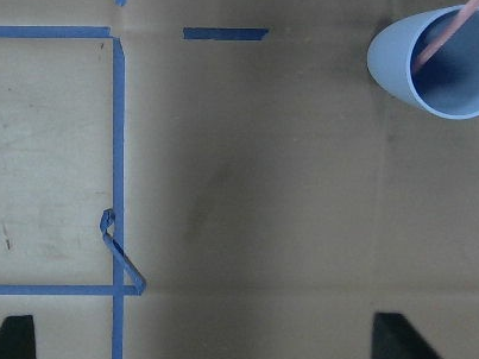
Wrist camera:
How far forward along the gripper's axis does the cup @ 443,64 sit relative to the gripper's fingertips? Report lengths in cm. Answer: 30.2cm
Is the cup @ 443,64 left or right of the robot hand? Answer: right
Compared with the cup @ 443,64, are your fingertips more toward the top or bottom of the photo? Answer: bottom
